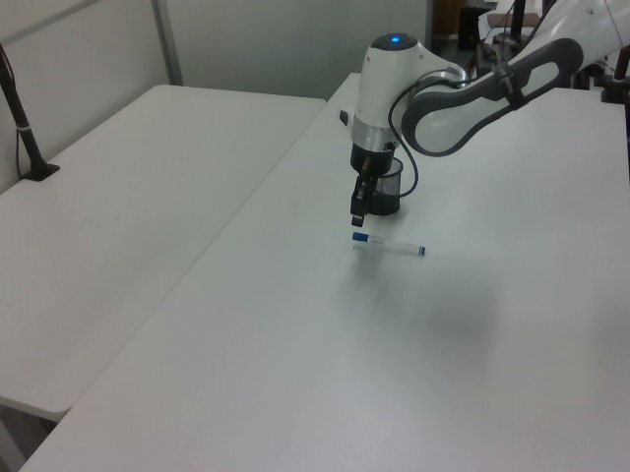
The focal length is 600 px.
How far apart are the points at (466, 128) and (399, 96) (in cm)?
13.1
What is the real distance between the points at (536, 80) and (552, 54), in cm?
3.7
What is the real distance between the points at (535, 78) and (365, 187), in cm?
34.3
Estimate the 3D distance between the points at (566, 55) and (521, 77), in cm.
6.1
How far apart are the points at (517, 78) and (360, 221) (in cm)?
40.6
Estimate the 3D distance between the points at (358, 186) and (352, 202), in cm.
3.0
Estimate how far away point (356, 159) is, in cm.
102.9
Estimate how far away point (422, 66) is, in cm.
91.4
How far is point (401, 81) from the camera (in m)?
0.91
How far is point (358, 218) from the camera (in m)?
1.11
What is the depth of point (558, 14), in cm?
80.9
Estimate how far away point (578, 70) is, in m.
0.81
